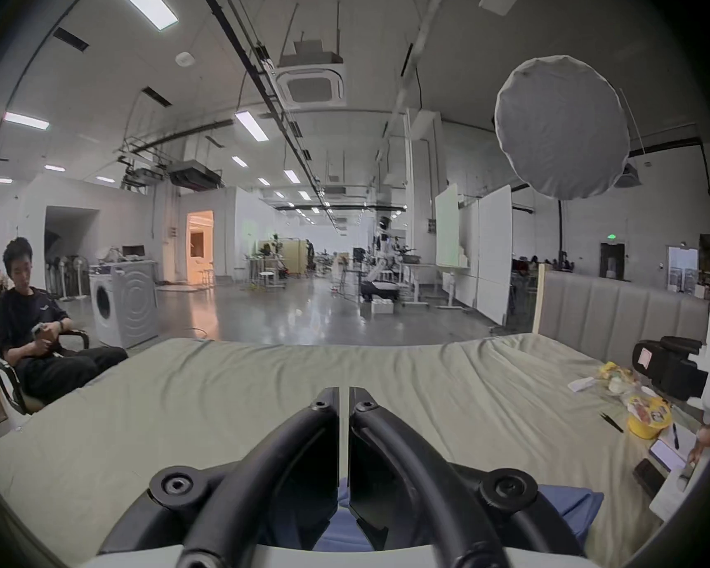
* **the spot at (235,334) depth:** 2.5m
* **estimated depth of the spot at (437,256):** 4.5m
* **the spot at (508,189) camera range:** 2.3m
